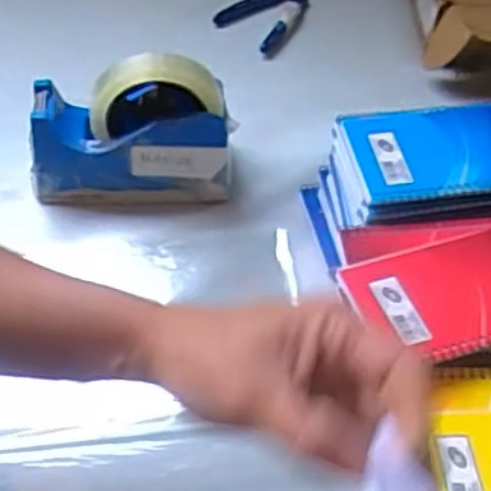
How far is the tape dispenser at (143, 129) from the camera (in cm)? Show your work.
Opposite edges: (29, 127), (231, 127)
True size ≈ 15.8 cm
Size in the image = 231 - 29 = 202 px
Focal length ≈ 750 px
Depth = focal length · true size / size in the image = 750 · 15.8 / 202 = 58.7 cm
